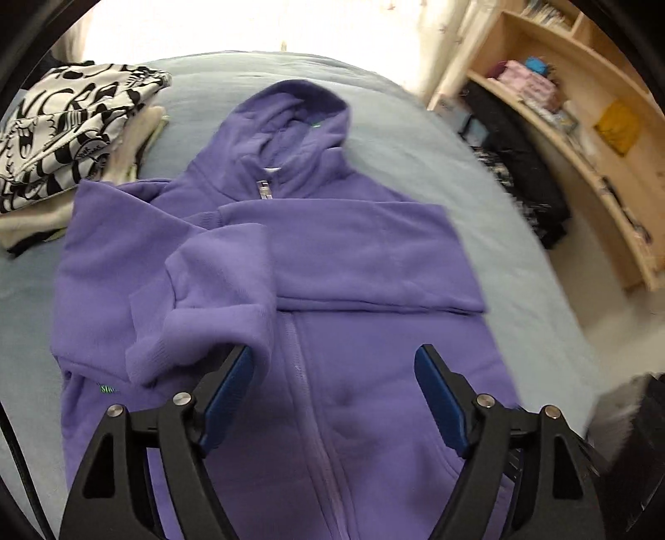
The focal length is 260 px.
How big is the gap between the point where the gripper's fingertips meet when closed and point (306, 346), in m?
0.089

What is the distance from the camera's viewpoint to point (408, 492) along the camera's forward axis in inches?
6.15

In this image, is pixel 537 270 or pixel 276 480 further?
pixel 537 270

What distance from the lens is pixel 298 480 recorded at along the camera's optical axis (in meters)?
0.148

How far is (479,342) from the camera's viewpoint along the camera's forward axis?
0.877ft

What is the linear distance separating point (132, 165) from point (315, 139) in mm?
266

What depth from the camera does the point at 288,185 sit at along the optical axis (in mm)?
310

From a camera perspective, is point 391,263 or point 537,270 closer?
point 391,263

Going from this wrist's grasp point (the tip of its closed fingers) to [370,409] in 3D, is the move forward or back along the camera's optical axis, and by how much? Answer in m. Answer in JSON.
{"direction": "forward", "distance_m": 0.065}

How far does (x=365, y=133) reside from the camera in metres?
0.470

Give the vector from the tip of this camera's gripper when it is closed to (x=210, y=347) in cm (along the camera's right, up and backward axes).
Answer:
(-7.6, -0.4, -1.3)

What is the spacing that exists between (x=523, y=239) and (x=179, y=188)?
660mm

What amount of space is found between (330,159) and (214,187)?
0.161 metres

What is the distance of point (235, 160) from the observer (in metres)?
0.289

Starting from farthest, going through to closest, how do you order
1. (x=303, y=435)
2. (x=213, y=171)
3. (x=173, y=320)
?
1. (x=213, y=171)
2. (x=303, y=435)
3. (x=173, y=320)

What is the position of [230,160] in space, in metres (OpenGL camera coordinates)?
(-0.133, 0.160, -0.288)

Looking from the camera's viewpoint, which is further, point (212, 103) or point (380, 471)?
point (212, 103)

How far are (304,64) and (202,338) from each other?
0.956m

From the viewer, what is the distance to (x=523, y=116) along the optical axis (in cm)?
68.2

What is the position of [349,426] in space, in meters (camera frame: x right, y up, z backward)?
(0.013, -0.114, -0.183)

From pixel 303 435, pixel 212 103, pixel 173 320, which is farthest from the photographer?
pixel 212 103

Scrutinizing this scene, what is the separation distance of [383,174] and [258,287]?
12.90 inches

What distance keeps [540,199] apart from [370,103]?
70.3 cm

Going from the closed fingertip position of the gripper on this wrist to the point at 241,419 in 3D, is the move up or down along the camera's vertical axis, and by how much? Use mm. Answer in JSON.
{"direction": "down", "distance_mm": 67}

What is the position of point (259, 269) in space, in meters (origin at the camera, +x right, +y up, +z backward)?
(-0.054, 0.011, -0.183)

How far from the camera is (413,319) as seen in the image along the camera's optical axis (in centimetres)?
26.0

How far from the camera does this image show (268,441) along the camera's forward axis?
16.2 centimetres
